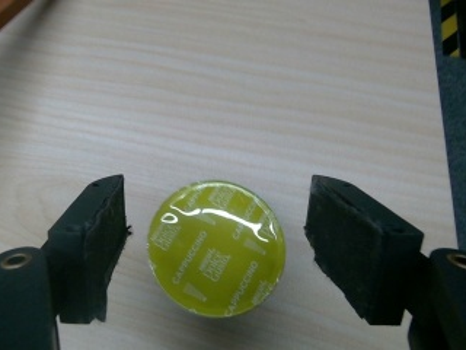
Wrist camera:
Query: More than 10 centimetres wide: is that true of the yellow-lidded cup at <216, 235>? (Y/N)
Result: N
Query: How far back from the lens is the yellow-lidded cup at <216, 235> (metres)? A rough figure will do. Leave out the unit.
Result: 0.12
